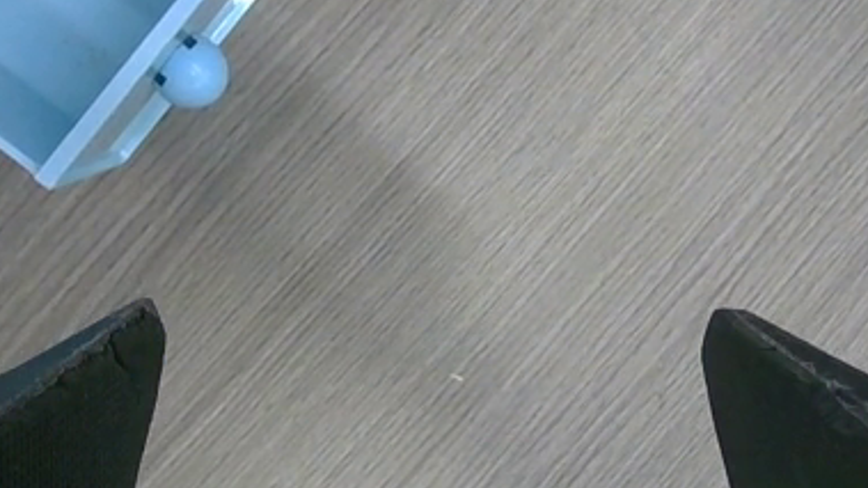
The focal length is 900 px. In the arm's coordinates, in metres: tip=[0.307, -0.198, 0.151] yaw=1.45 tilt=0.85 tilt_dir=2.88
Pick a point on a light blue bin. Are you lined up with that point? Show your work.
Light blue bin: pixel (40, 19)
Spot straight below the gripper: (374, 251)
Gap right in the picture ≈ -0.096 m
Gap up in the picture ≈ 0.068 m
Picture right, in the arm's axes = (cos(yaw), sin(yaw)) = (cos(1.45), sin(1.45)) = (0.121, 0.993)
Picture up, in the arm's axes = (-sin(yaw), cos(yaw)) = (-0.993, 0.121)
Move = gap right × picture right + gap up × picture up = -0.096 × (0.121, 0.993) + 0.068 × (-0.993, 0.121) = (-0.079, -0.087) m
Target = tip + move = (0.307, -0.198) + (-0.079, -0.087) = (0.228, -0.285) m
Length of the move = √((-0.079)² + (-0.087)²) = 0.118 m
Lined up (within 0.02 m)? 0.118 ≥ 0.02, so no
